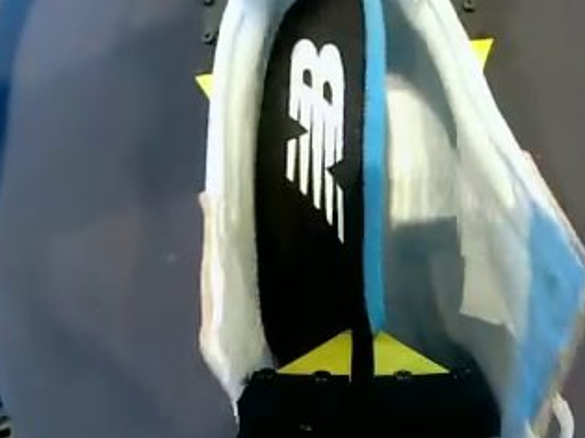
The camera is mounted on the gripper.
[request] how far away is the spot at pixel <30, 166> from the camera in this shot
A: 19 in
B: 10 in
[reply] B
[request] how far away is the insole near <322, 151> from the camera in this shot
A: 4 in
B: 3 in
[reply] A
[request] how far away is the spot at pixel <377, 171> from the camera in this shot
A: 8 in
B: 4 in
[reply] B
[request] how far away is the spot at pixel <155, 229> from the camera in this shot
A: 8 in
B: 4 in
[reply] A
[request] how far away is the spot at pixel <429, 390> from the camera in this shot
A: 3 in
B: 6 in
[reply] A
[request] how far away is the spot at pixel <168, 429> from the camera in this shot
A: 8 in
B: 26 in
C: 12 in
D: 17 in
[reply] A
[request] How far into the scene is the spot at pixel <366, 32>, counting from the camera?
A: 4 in
B: 9 in
C: 2 in
D: 6 in
[reply] A
[request] The spot at pixel <75, 409> closer than 14 in to the lens?
A: Yes
B: No
[reply] A
